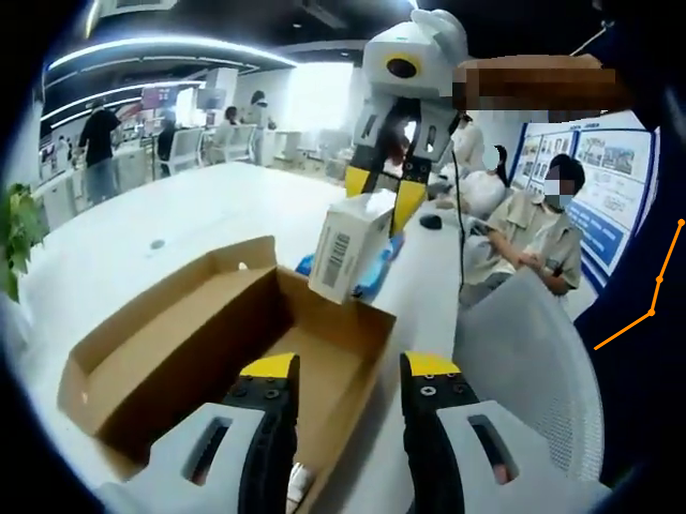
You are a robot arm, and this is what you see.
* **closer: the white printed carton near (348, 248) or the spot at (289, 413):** The spot at (289, 413).
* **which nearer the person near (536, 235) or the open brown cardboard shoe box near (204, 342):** The open brown cardboard shoe box.
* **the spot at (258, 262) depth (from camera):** 28.0 cm.
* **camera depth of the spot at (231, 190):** 69.0 cm.
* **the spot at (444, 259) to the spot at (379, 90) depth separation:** 37.7 cm.
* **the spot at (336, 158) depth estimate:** 257.8 cm.
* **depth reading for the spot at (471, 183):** 160.7 cm.
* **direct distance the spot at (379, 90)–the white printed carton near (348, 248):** 15.4 cm.
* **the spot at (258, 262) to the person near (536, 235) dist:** 111.4 cm.
